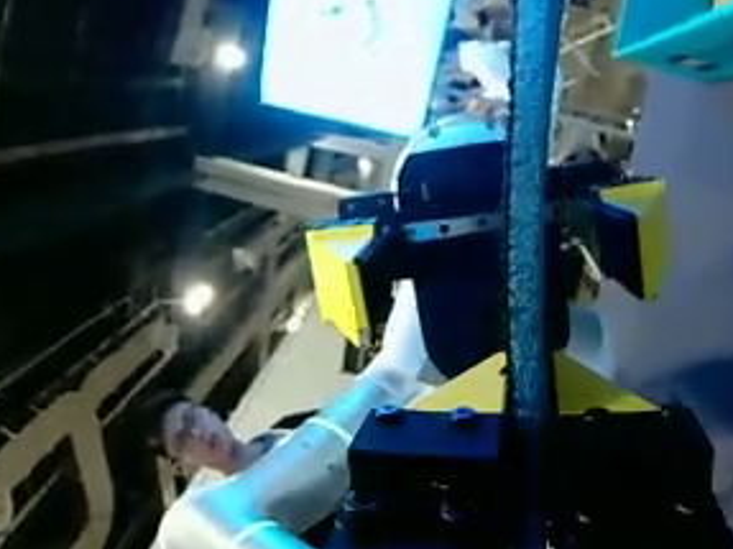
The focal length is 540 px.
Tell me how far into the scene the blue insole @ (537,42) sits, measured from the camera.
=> It's roughly 6.8 centimeters from the lens.
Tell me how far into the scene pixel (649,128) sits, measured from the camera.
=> It's roughly 78.6 centimeters from the lens.
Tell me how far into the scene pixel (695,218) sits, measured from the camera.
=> It's roughly 59.5 centimeters from the lens.
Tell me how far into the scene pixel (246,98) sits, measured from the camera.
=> It's roughly 637.7 centimeters from the lens.
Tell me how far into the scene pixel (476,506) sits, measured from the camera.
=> It's roughly 7.6 centimeters from the lens.
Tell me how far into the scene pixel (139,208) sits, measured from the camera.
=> It's roughly 571.4 centimeters from the lens.
